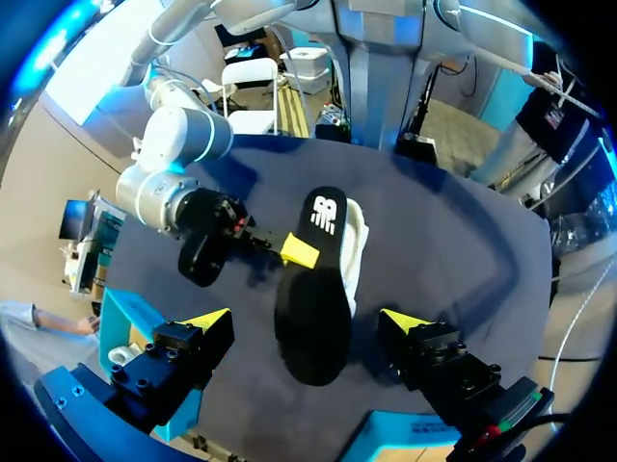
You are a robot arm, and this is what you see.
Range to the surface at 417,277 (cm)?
About 39.4 centimetres
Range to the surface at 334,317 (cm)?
About 20.4 centimetres
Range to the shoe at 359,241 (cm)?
About 35.3 centimetres
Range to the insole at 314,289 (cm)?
About 21.4 centimetres
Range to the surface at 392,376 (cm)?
About 33.3 centimetres
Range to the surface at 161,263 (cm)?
About 51.5 centimetres
